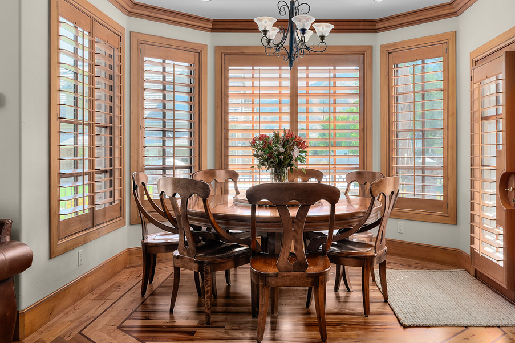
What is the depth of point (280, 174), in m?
3.08
